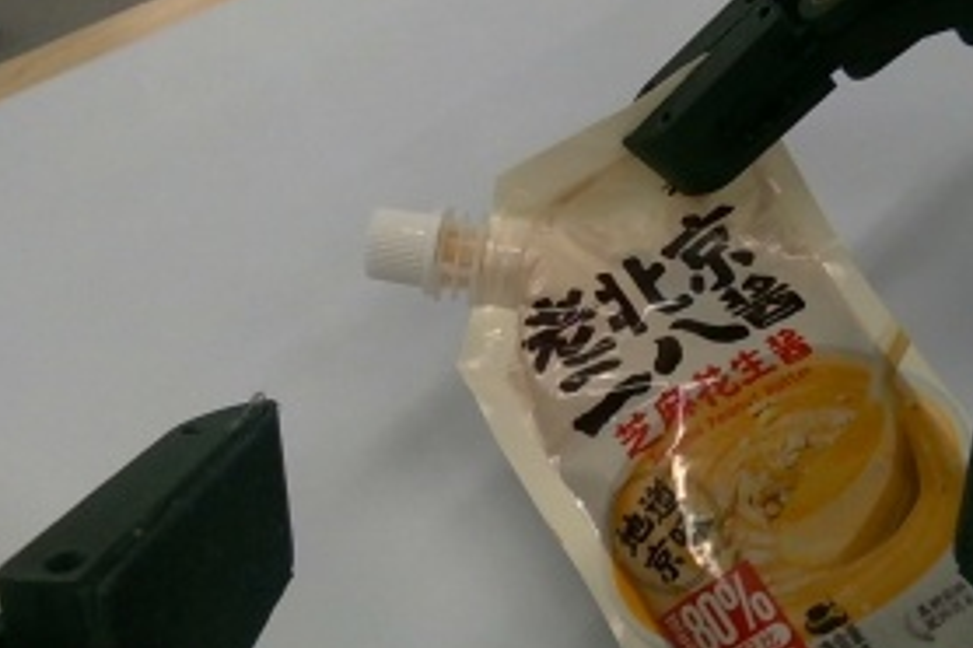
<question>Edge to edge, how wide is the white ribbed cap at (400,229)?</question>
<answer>16 mm.</answer>
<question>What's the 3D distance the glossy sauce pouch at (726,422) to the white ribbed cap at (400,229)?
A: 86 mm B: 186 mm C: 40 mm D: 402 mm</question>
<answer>A</answer>
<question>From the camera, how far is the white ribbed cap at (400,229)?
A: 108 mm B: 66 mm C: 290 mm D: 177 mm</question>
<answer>D</answer>
